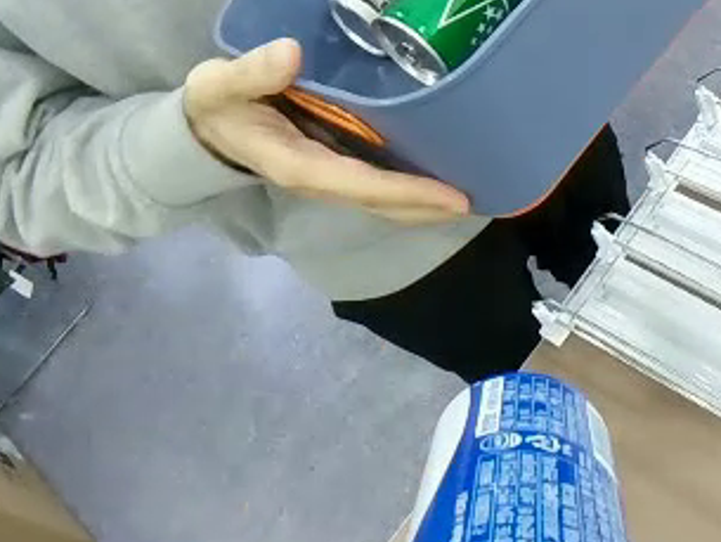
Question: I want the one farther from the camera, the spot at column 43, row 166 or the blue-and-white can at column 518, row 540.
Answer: the spot at column 43, row 166

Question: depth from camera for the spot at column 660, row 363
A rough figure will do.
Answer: 578 millimeters

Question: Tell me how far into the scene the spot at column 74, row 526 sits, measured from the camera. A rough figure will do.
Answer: 1979 millimeters

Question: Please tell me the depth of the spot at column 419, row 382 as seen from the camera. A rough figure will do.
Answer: 1757 millimeters

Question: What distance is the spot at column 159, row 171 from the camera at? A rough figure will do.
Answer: 444 millimeters

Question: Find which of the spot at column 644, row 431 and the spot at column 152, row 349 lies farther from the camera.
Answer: the spot at column 152, row 349

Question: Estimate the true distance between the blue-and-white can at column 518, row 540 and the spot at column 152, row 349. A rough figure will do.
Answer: 2180 millimeters

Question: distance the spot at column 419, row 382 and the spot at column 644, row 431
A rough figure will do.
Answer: 1201 millimeters

